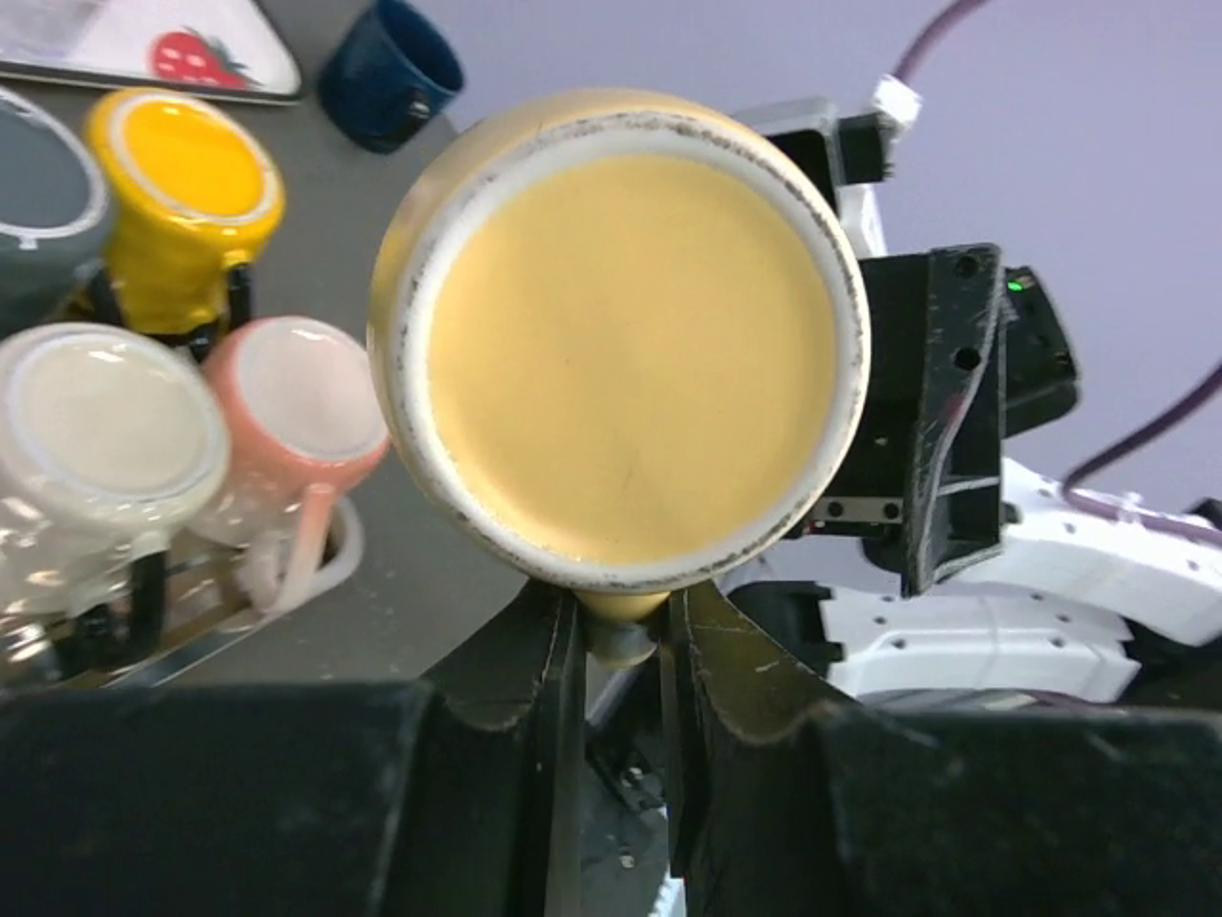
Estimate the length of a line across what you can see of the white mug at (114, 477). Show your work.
Actual size ≈ 12.8 cm
Edge pixels: (114, 329), (114, 660)
Size in pixels = 660 - 329 = 331 px
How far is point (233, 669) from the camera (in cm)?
34.2
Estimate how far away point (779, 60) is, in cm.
67.3
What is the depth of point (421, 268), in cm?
8.1
